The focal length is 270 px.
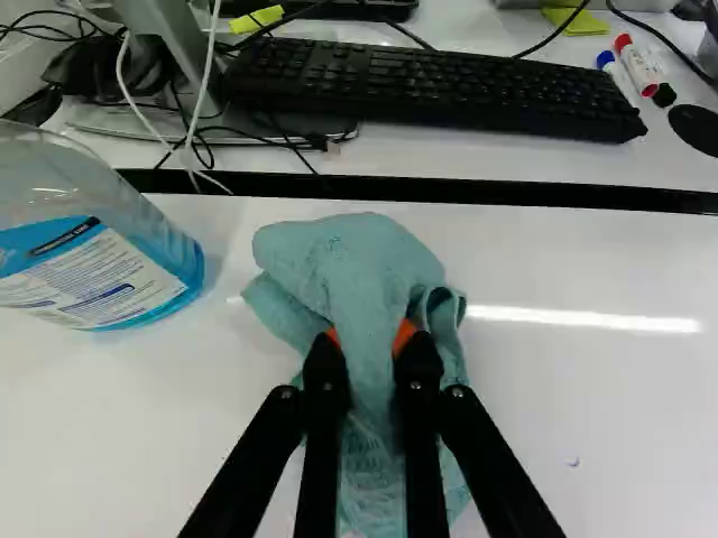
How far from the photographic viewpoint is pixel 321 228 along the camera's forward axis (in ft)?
0.472

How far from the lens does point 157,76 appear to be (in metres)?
0.247

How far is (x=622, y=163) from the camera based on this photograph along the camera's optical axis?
0.278 metres

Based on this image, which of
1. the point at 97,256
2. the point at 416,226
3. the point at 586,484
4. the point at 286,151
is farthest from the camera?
the point at 286,151

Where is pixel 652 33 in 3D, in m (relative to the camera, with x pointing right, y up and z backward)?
(0.428, 0.375, -0.377)

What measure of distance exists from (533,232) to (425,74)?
0.207 m

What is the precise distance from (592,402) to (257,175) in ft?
1.143

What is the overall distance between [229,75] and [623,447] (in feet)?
1.558

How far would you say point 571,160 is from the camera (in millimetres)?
279

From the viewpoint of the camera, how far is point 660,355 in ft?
0.668

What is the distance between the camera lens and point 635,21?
389 mm

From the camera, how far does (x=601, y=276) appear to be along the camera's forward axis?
0.231m

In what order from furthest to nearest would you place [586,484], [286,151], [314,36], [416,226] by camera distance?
[314,36]
[286,151]
[416,226]
[586,484]

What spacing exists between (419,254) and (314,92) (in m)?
0.230

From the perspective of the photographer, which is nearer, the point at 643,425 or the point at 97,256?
the point at 97,256

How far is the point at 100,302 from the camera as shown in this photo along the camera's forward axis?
16.8cm

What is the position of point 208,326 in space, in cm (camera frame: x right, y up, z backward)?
(-13.0, -3.8, -21.5)

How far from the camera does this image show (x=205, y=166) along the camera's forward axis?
0.267 metres

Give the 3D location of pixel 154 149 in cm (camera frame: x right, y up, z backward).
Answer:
(-23.4, 14.2, -28.7)

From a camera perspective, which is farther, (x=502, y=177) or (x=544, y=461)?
(x=502, y=177)

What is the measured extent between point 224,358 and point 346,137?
0.243m

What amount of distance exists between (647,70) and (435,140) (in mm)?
295
